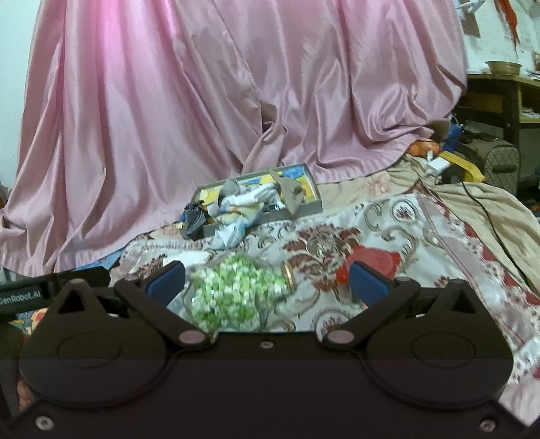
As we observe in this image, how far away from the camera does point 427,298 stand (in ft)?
0.25

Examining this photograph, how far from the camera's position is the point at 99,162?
66.0 centimetres

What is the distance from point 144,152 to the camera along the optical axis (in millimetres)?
753

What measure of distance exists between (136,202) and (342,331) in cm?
84.4

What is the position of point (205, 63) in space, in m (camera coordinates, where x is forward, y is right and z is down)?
(0.681, -0.217, -0.495)

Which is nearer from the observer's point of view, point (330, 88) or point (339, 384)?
point (339, 384)

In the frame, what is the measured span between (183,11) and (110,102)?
40.0 cm

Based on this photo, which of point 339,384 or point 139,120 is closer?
point 339,384

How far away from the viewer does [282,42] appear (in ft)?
2.36

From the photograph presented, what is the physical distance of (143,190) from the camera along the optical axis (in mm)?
767

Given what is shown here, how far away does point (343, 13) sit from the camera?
2.041 ft

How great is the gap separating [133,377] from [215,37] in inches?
35.58

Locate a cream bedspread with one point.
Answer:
(388, 243)

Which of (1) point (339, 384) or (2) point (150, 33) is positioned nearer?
(1) point (339, 384)

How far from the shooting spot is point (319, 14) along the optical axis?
65.0cm

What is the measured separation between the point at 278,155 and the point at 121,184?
53.5cm

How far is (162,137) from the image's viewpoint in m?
0.76

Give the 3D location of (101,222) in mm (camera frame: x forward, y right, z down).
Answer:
(657, -537, 14)
